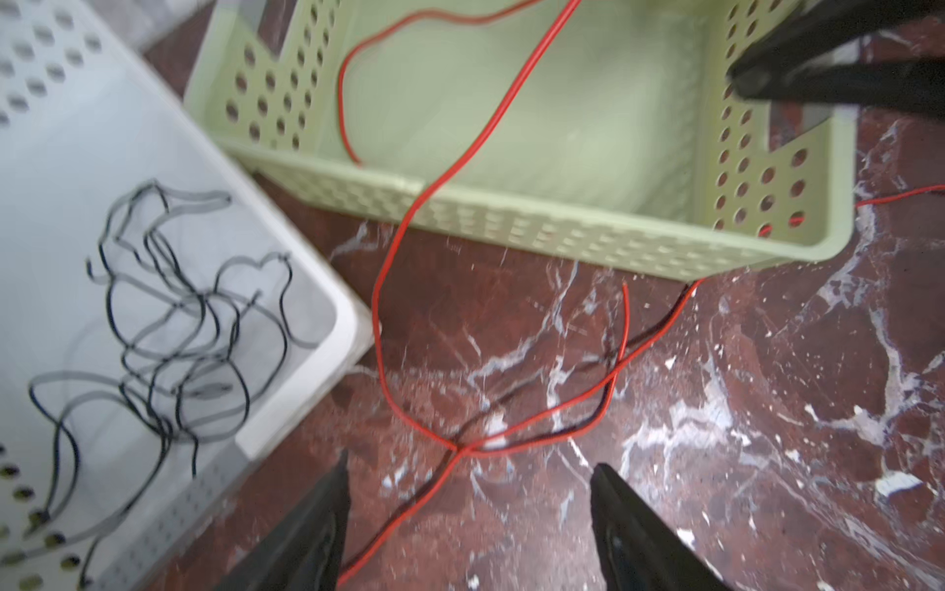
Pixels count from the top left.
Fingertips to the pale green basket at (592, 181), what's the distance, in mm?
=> Close to 200mm.
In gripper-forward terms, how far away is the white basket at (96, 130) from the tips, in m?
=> Roughly 0.196m ahead of the tips.
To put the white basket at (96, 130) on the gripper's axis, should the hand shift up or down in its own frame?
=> It's up in the gripper's frame.
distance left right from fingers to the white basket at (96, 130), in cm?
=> Close to 25.8cm left.
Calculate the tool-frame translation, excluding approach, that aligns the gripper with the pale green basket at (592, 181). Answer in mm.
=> The gripper should go 87mm right and 50mm up.
